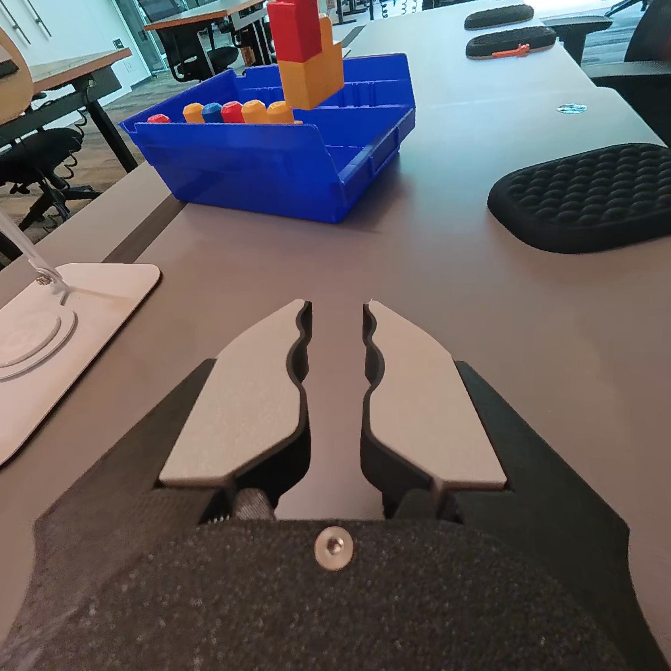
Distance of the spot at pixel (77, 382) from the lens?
I'd estimate 0.264 metres.
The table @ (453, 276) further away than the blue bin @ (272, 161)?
no
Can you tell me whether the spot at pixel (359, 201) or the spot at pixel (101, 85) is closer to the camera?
The spot at pixel (359, 201) is in front.
